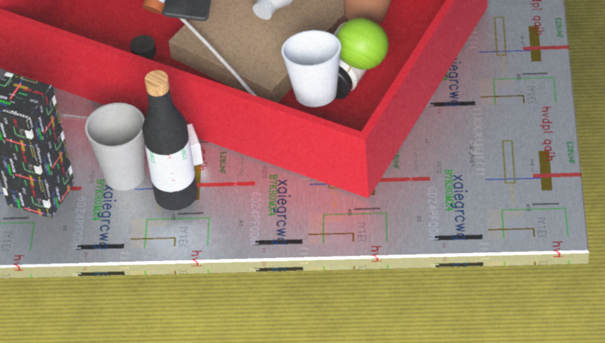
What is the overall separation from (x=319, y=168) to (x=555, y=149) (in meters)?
0.330

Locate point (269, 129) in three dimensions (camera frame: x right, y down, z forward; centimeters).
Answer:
(-4.5, -5.7, 269.3)

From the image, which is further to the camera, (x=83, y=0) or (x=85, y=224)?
(x=83, y=0)

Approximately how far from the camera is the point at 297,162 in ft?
8.916

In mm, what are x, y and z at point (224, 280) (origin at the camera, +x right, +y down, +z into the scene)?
(-143, 199, 3631)

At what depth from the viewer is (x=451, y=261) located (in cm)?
264.0

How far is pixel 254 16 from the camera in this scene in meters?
2.884

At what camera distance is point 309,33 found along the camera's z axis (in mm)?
2742

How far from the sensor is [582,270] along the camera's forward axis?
141.53 inches

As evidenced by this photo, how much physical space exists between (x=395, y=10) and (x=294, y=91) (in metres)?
0.265

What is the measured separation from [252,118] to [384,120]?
0.600ft

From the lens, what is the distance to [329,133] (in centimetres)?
263.5

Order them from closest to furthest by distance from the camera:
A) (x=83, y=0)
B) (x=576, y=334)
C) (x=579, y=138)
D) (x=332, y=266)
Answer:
(x=332, y=266)
(x=83, y=0)
(x=576, y=334)
(x=579, y=138)

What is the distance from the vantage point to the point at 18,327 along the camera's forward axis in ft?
11.778

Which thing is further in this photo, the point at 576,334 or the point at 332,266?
the point at 576,334

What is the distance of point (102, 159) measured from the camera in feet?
8.810

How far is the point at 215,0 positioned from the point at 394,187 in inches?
16.65
